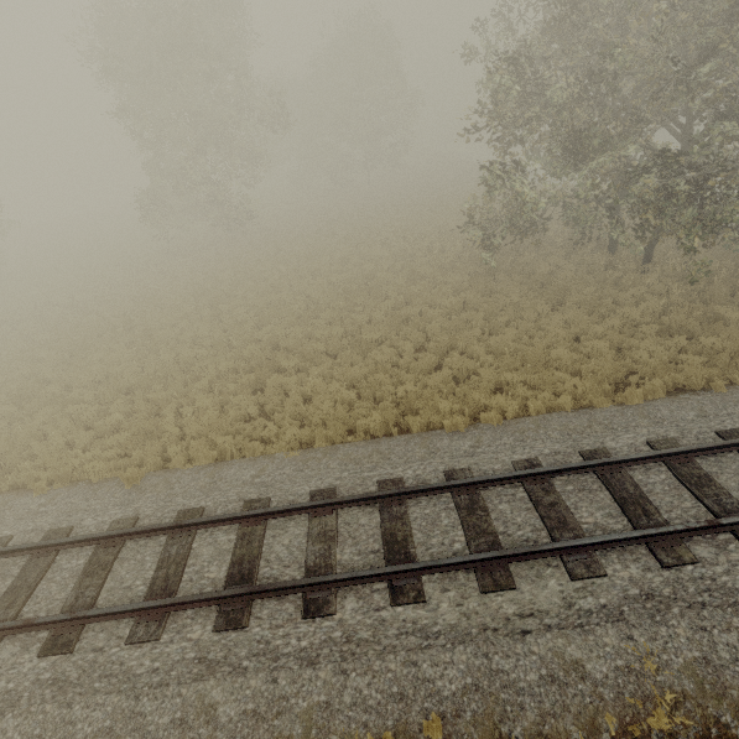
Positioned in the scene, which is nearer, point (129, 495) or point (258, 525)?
point (258, 525)

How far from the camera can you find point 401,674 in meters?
5.43

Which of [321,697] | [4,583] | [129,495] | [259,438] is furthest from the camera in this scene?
[259,438]

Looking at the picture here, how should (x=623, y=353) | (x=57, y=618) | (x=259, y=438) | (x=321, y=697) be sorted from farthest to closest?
(x=623, y=353)
(x=259, y=438)
(x=57, y=618)
(x=321, y=697)

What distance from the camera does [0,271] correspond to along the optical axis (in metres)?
30.8

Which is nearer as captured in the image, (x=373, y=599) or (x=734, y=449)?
(x=373, y=599)

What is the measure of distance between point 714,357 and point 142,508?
14.8m

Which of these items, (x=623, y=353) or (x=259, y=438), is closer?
(x=259, y=438)

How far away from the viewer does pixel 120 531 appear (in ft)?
25.2

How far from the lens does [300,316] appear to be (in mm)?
17267

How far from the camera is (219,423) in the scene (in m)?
10.9

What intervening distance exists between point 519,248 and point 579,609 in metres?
16.8

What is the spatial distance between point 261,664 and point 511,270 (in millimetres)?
16640

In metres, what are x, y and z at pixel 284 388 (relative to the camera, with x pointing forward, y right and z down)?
(12.65, -2.73, 0.60)

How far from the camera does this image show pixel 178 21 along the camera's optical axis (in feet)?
77.1

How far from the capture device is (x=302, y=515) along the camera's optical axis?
25.3 ft

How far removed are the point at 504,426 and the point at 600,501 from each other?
2647mm

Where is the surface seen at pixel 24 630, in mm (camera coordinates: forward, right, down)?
(6438, -5646, 4273)

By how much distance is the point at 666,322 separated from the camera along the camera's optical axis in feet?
40.4

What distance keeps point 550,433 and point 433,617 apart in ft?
16.0
